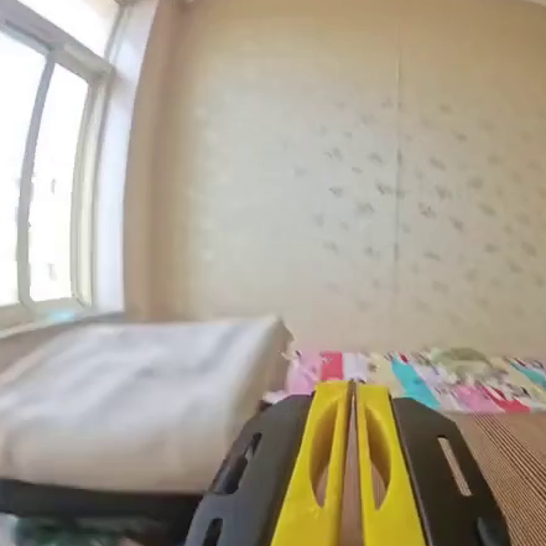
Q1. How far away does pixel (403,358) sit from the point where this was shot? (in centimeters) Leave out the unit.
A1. 194.9

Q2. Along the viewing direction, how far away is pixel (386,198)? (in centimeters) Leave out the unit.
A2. 220.0

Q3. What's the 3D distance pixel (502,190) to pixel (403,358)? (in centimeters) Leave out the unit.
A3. 133.0

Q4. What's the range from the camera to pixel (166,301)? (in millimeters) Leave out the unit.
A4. 2491

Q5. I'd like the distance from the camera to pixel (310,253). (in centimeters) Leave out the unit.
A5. 228.7

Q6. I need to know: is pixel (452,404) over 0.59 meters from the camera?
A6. yes

